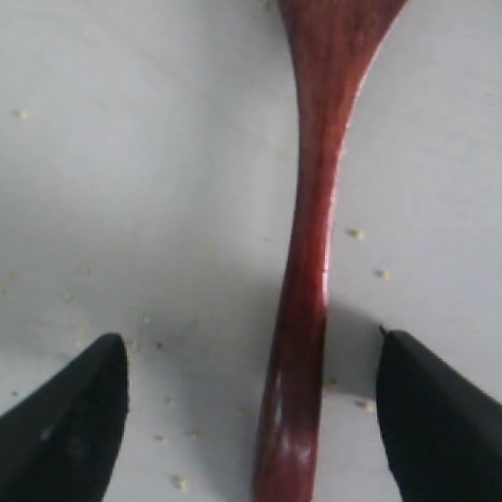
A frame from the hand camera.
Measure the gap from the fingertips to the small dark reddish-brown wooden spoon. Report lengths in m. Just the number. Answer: 0.074
